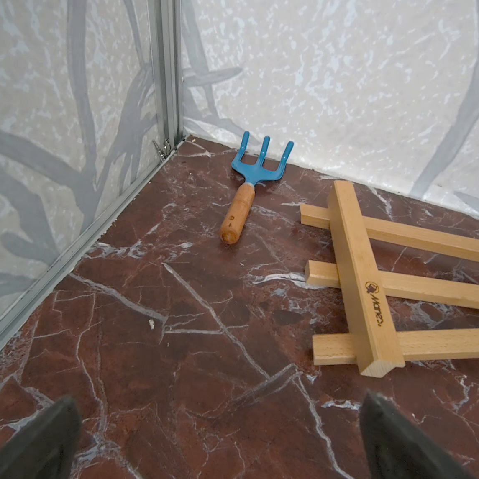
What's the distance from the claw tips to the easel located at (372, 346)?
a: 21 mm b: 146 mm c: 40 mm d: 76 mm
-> b
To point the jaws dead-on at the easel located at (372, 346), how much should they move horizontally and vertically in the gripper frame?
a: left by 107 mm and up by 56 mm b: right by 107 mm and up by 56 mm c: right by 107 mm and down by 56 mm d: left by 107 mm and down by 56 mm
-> c
